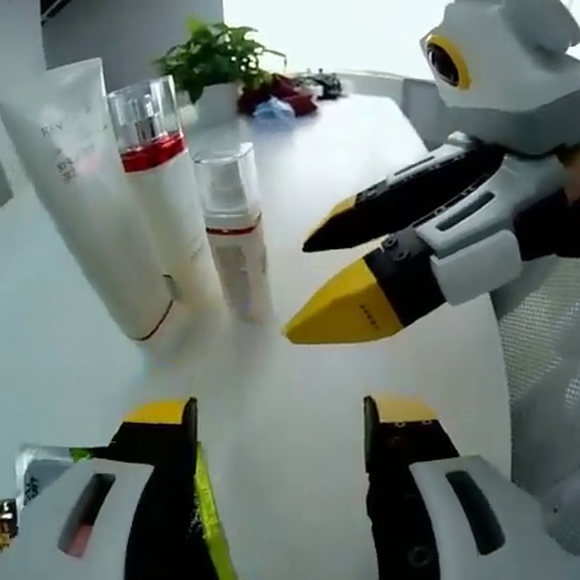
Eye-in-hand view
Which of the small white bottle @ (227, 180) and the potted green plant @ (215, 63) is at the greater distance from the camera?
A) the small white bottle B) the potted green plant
B)
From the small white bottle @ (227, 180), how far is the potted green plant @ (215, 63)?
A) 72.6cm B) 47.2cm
A)
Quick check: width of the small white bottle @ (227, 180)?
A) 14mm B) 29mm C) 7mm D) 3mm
B)
